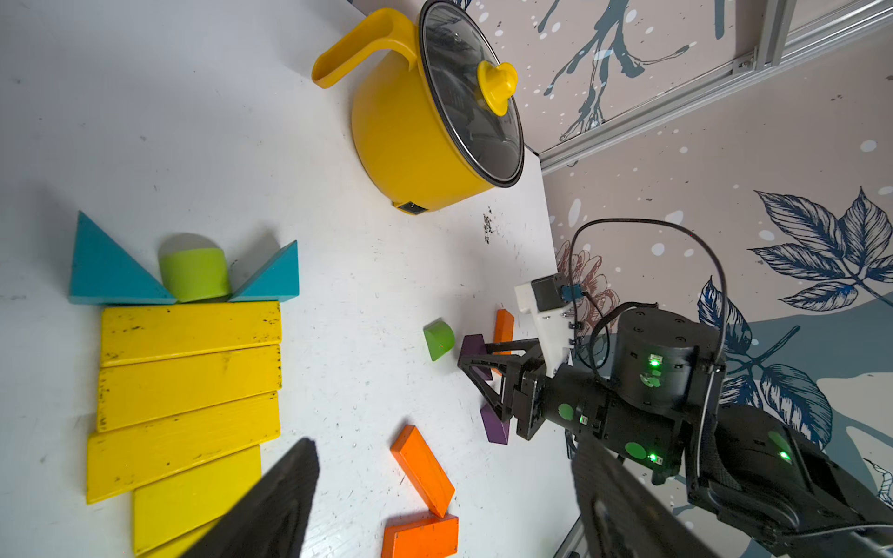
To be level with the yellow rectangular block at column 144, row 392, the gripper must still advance 6 centimeters.
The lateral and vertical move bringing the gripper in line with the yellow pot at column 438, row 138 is 1 centimeter left and 6 centimeters up.
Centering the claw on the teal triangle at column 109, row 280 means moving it 17 centimeters left and 1 centimeter up.
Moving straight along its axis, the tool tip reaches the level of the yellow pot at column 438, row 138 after 23 centimeters.
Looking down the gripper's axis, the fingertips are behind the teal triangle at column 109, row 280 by 8 centimeters.
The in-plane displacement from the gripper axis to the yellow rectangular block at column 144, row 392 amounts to 17 centimeters left and 4 centimeters down.
